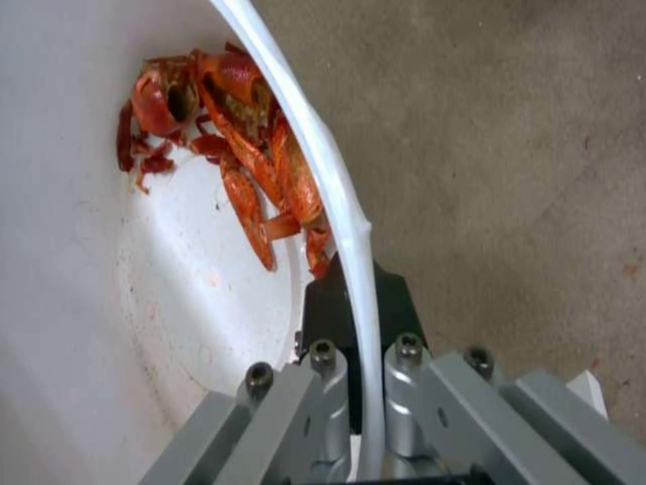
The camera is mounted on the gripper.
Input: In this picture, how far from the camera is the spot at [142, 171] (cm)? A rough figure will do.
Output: About 20 cm.
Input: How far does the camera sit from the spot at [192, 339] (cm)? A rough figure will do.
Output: Looks like 21 cm.
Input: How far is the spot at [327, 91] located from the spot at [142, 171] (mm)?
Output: Roughly 635 mm.
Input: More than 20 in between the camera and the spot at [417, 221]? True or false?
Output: true
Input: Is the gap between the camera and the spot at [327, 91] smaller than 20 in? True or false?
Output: false
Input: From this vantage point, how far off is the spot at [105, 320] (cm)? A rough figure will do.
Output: I'd say 21 cm.
